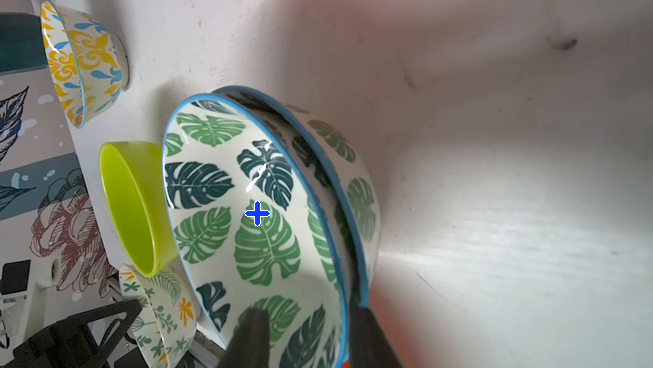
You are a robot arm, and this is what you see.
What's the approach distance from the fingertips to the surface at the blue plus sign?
About 9.2 centimeters.
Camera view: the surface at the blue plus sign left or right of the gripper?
Left.
